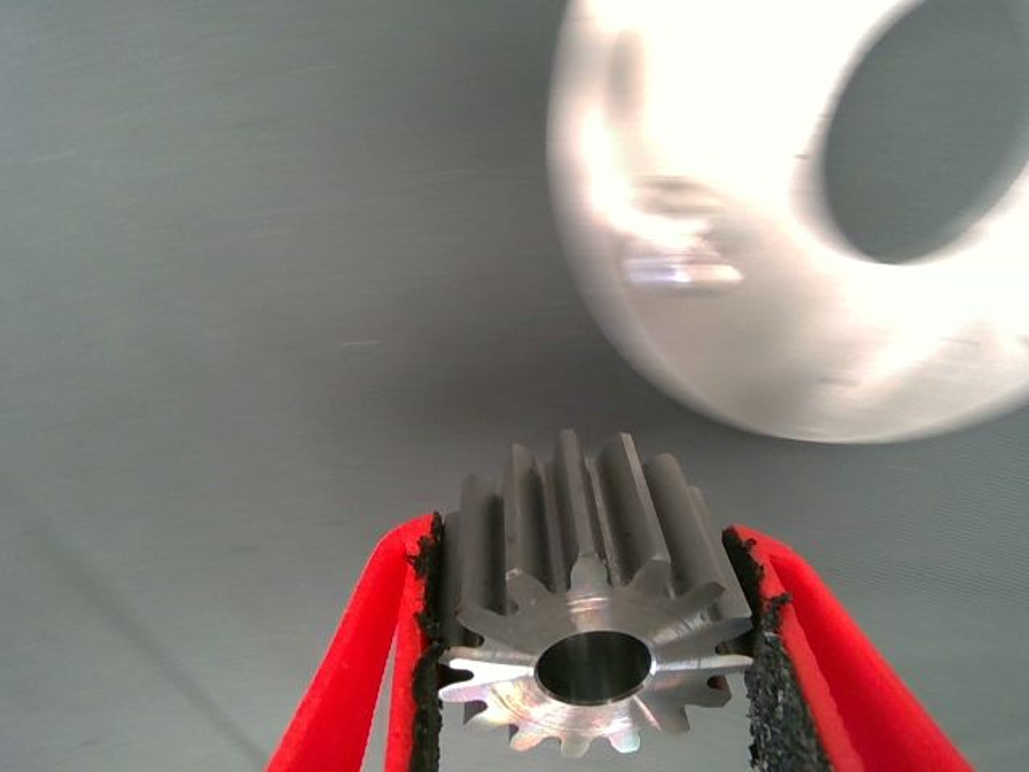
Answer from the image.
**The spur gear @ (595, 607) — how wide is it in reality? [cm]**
about 3.9 centimetres

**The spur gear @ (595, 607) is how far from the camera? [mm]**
about 77 millimetres

